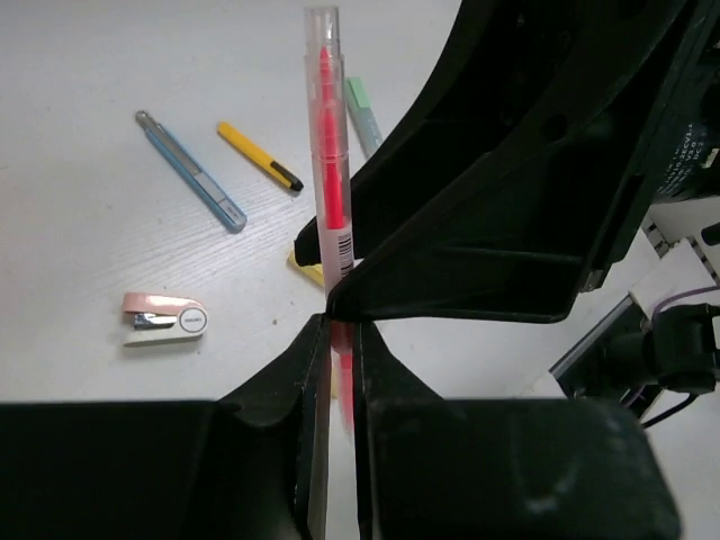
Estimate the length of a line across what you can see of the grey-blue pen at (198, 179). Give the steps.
Physical size ≈ 14.3 cm
Opposite edges: (138, 112), (242, 228)
Apparent size = √((242 − 138)² + (228 − 112)²) = 156 px
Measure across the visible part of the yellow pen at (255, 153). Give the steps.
Physical size ≈ 10.1 cm
Opposite edges: (219, 125), (300, 189)
Apparent size = √((300 − 219)² + (189 − 125)²) = 103 px
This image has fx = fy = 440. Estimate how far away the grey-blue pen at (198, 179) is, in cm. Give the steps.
Distance = focal length × physical size ÷ apparent size = 440 × 14.3 ÷ 156 = 40.3 cm
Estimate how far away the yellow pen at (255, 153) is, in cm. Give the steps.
Distance = focal length × physical size ÷ apparent size = 440 × 10.1 ÷ 103 = 43.1 cm
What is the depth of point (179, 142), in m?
0.413
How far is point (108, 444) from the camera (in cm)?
3.3
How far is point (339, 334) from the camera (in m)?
0.141
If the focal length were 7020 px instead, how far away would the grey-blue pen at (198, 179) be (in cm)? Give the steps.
Distance = focal length × physical size ÷ apparent size = 7020 × 14.3 ÷ 156 = 643.5 cm
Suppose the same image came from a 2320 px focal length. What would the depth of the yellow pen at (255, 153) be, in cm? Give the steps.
Distance = focal length × physical size ÷ apparent size = 2320 × 10.1 ÷ 103 = 227.5 cm
